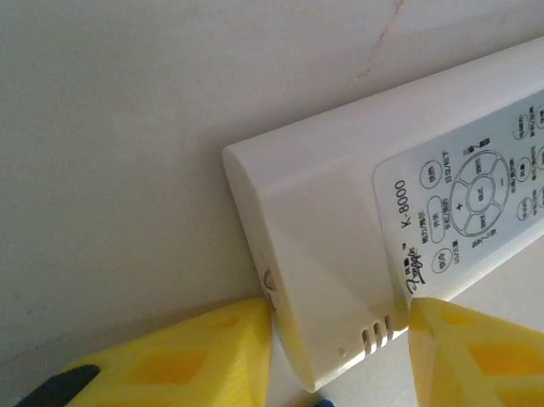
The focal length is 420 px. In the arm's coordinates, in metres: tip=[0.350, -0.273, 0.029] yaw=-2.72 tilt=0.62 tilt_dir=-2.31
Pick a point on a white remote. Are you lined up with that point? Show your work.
White remote: pixel (343, 195)
Going straight down, the gripper lands at: (340, 318)
Error right in the picture ~ -0.004 m
Error up in the picture ~ 0.032 m
Picture right, in the arm's axes = (cos(yaw), sin(yaw)) = (cos(-2.72), sin(-2.72)) = (-0.912, -0.409)
Picture up, in the arm's axes = (-sin(yaw), cos(yaw)) = (0.409, -0.912)
Move = error right * picture right + error up * picture up = -0.004 * (-0.912, -0.409) + 0.032 * (0.409, -0.912) = (0.017, -0.028) m
Target = tip + move = (0.350, -0.273) + (0.017, -0.028) = (0.367, -0.301) m
Length of the move = sqrt(0.017**2 + (-0.028)**2) = 0.033 m
Lined up (within 0.02 m)? 0.033 >= 0.02, so no
